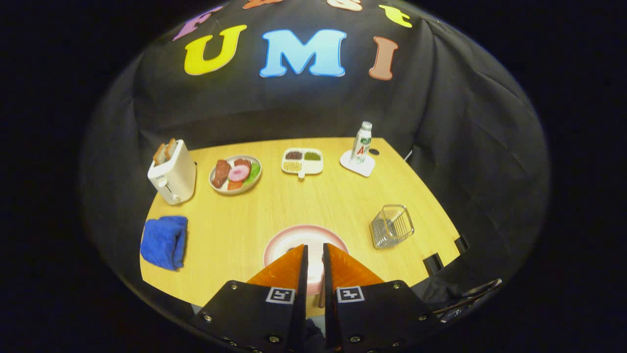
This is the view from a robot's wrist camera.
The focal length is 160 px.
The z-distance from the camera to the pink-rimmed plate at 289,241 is 14.7 in.
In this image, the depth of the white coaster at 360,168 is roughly 25.7 in.
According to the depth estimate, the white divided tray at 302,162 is 25.4 in from the camera.
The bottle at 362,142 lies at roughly 22.8 in from the camera.
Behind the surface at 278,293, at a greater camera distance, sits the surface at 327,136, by 29.3 in.
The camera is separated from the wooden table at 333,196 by 20.8 in.
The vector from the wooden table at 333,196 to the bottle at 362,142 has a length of 10.2 in.
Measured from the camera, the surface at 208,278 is 10.1 in away.
